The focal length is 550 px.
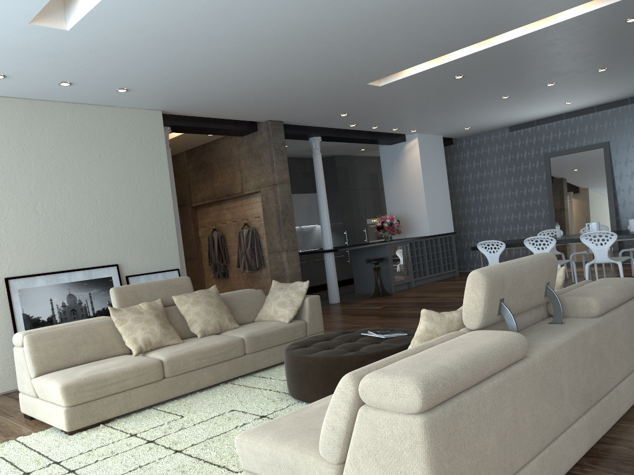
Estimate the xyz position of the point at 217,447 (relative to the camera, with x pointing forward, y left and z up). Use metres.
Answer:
(3.19, 0.58, -1.22)

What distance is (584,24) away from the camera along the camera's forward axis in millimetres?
5595

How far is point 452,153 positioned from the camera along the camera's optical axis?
1246 centimetres

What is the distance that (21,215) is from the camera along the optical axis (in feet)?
18.6

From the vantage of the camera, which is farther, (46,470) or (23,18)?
(23,18)

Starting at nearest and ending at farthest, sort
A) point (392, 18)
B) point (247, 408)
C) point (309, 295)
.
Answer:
point (247, 408) → point (392, 18) → point (309, 295)

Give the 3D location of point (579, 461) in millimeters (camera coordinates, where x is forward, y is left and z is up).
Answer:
(2515, -1204, -1025)

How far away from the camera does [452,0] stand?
15.1ft

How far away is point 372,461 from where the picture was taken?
5.88ft

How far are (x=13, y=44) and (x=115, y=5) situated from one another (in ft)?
3.60

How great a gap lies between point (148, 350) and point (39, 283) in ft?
6.41

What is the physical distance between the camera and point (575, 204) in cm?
1057

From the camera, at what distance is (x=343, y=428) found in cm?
187

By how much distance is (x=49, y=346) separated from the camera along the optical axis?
424 centimetres

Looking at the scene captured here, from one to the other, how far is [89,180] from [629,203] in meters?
9.11

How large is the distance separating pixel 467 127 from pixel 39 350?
355 inches

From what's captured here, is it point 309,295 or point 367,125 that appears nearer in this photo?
point 309,295

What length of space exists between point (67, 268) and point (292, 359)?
3.31m

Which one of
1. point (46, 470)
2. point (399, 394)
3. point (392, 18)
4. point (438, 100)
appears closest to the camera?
point (399, 394)

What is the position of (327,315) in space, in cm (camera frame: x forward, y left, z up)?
(812, -15, -116)

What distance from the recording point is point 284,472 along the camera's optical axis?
212cm

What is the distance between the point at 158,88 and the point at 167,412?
3.59 meters

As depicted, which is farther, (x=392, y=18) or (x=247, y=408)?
(x=392, y=18)
